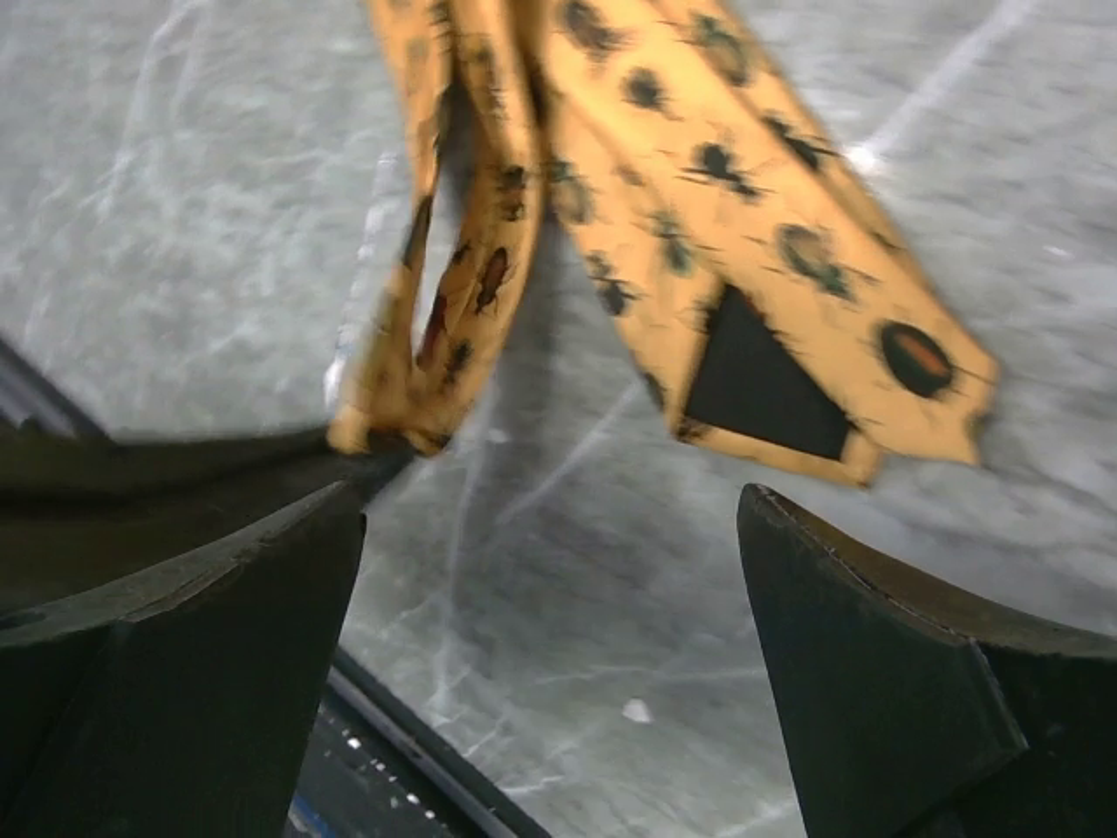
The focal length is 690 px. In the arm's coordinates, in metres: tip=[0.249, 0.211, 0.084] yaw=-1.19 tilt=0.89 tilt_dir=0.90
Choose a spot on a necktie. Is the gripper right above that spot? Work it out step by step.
Necktie: pixel (786, 327)
Where the gripper would land: (683, 448)
Offset right in the image ≈ 0.033 m
Offset up in the image ≈ 0.037 m
Image right, in the arm's axes = (cos(yaw), sin(yaw)) = (cos(-1.19), sin(-1.19)) = (0.372, -0.928)
Image up, in the arm's axes = (-sin(yaw), cos(yaw)) = (0.928, 0.372)
Move = offset right * image right + offset up * image up = 0.033 * (0.372, -0.928) + 0.037 * (0.928, 0.372) = (0.047, -0.017) m
New position = tip + move = (0.249, 0.211) + (0.047, -0.017) = (0.296, 0.194) m
Distance to move = sqrt(0.047^2 + (-0.017)^2) = 0.050 m
Lined up (within 0.02 m)? 0.050 >= 0.02, so no
